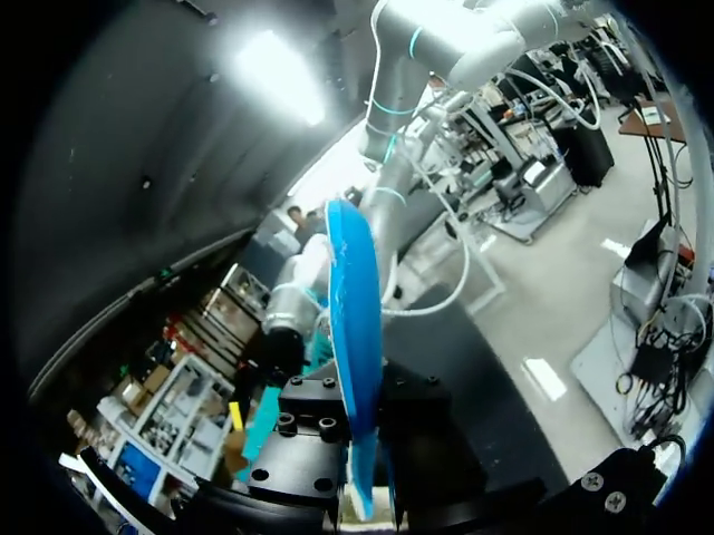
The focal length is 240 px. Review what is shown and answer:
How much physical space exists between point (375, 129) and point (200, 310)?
4.33 meters

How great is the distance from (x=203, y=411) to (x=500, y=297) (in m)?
2.77

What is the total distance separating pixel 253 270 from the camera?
1.91 metres

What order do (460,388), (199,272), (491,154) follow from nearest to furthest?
(460,388), (491,154), (199,272)

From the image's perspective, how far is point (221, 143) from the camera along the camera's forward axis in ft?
8.67

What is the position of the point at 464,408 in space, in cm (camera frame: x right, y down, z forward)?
(17.6, 23.5, 33.7)

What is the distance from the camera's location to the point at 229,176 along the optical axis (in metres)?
3.59

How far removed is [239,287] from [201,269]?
1.04 m

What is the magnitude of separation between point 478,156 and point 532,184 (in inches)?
78.54

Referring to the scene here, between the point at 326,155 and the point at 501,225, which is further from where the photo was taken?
the point at 326,155

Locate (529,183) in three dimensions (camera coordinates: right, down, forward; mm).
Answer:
(1229, -676, 1343)

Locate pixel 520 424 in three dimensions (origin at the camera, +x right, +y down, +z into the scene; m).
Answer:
(0.227, 0.218, 0.234)

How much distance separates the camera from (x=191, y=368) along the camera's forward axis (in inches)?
76.53

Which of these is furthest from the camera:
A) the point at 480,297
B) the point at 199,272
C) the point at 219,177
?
the point at 199,272

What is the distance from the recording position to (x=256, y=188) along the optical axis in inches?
193.54

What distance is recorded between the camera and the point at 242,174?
3924 millimetres

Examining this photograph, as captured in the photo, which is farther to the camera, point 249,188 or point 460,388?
point 249,188

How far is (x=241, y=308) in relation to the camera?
4130 mm

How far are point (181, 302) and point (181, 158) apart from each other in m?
2.46

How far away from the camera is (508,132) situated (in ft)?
4.79

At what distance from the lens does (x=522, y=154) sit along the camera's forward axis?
1.46 meters

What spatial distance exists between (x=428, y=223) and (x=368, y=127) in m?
0.87

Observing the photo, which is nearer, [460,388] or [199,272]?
[460,388]
